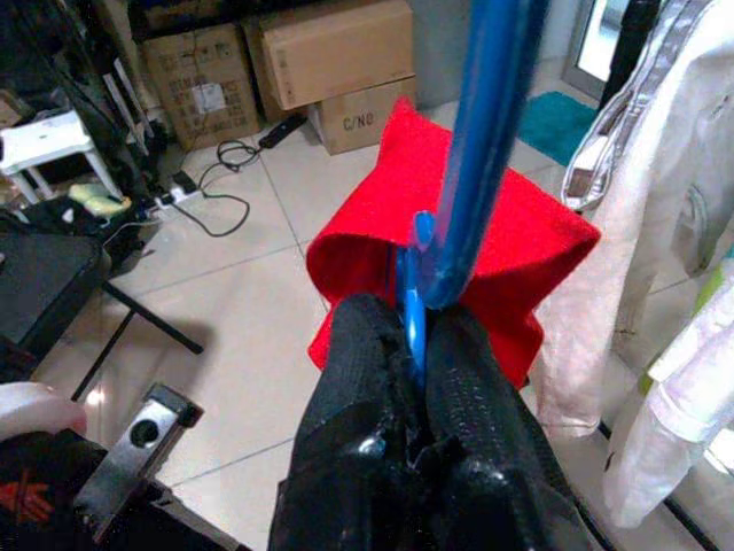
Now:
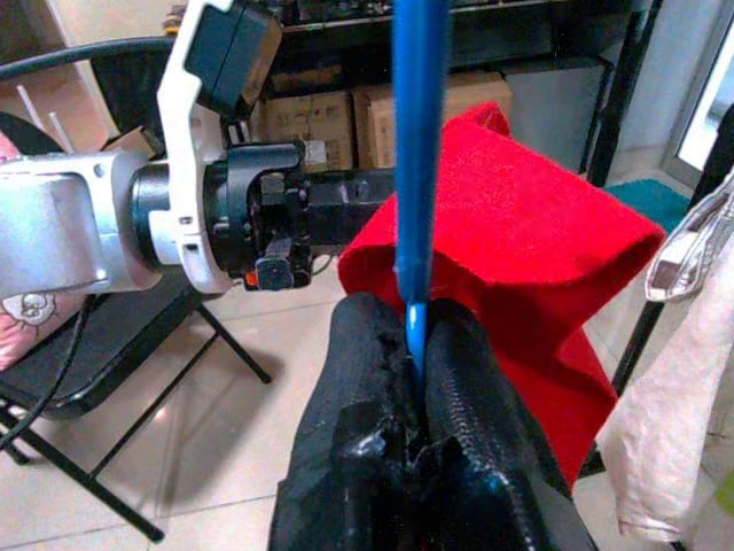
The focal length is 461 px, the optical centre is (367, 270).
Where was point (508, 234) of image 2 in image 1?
moved
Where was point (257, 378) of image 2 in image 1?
[186, 350]
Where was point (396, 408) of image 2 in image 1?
on the gripper
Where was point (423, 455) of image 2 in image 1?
on the gripper
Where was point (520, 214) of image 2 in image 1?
moved
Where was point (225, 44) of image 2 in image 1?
out of view
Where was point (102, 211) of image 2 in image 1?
out of view
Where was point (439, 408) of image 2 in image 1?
on the gripper
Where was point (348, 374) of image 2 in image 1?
on the gripper
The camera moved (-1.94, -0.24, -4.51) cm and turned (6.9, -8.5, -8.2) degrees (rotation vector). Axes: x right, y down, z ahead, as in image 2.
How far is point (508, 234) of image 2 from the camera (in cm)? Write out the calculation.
Match in image 1: it moved, so can't triangulate
Estimated depth ≈ 9.8 cm
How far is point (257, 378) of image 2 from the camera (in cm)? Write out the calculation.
Match in image 1: (186, 350)
Lens distortion: small
With the camera's turn undone = (186, 350) rotated by (-6.9, 8.5, 8.2) degrees = (245, 382)
Disparity in x = 245 − 257 = -12 px
Pixels from centre = 245 − 367 = -122 px
Depth = (focal length × move right − pixels from centre × move ahead) / disparity = (461 × (-1.94) − (-122) × (-4.51)) / (-12) = (-894.34 − 550.22) / (-12) = -1444.56 / (-12) = 120.4 cm
